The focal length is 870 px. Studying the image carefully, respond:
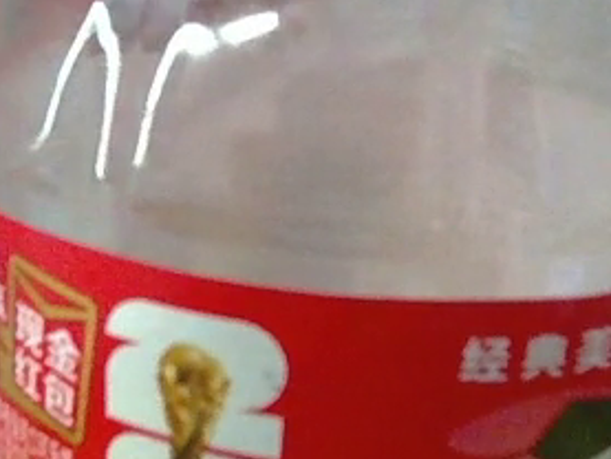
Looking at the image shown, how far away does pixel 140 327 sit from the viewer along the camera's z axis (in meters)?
0.049

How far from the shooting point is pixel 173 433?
50 millimetres

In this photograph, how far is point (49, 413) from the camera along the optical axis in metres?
0.054

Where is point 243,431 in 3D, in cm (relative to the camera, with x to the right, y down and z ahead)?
(-0.3, 1.1, 4.9)

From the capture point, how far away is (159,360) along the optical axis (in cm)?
4.9

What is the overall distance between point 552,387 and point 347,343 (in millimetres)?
13

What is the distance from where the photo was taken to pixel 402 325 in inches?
1.88

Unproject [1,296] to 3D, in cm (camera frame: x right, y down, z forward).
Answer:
(-2.0, 0.4, 5.6)

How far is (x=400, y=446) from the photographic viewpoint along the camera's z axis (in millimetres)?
49

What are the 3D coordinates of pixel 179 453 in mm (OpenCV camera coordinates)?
(-7, 13, 50)

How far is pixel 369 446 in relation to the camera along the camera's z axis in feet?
0.161

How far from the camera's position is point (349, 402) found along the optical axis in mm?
48

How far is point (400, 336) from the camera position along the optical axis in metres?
0.048

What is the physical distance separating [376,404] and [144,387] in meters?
0.013
